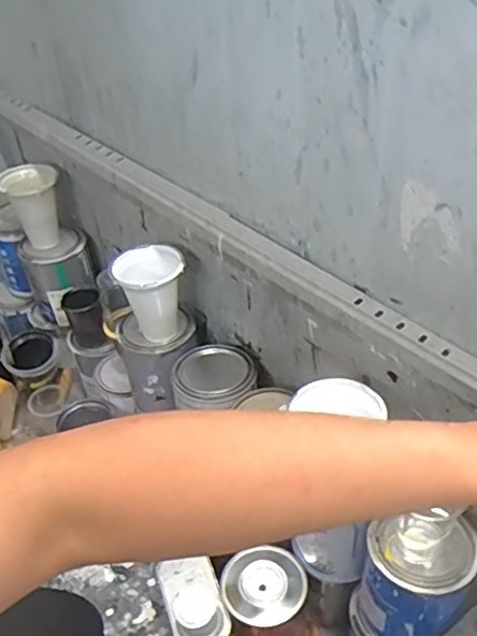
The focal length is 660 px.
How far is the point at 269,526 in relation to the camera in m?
0.324

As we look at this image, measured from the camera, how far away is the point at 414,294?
1.935ft

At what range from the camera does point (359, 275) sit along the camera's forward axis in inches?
25.16

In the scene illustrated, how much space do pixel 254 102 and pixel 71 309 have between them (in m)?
0.555

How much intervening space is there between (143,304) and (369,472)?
627 mm

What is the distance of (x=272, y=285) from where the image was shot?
0.701 meters

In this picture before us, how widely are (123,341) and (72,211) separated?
0.297 meters

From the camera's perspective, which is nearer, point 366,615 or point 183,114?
point 366,615

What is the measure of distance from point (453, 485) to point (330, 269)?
0.384m

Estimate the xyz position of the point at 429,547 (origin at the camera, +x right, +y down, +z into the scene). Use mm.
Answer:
(186, 223, 616)

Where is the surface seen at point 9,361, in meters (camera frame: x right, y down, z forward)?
(-0.398, 0.080, 1.159)

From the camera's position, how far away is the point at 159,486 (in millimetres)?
306

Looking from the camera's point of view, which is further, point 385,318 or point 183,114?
point 183,114

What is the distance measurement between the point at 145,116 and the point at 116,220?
9.83 inches

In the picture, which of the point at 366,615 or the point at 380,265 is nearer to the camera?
the point at 380,265

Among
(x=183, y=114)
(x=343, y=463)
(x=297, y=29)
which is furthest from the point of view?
(x=183, y=114)

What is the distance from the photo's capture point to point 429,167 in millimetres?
516

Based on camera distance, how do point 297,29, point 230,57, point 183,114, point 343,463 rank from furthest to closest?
point 183,114
point 230,57
point 297,29
point 343,463

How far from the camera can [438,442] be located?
313 mm

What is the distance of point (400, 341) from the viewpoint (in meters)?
0.585

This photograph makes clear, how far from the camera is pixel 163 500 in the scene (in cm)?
30.7

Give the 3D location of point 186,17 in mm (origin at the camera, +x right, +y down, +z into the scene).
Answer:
(-49, -282, 681)

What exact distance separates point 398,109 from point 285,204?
186mm
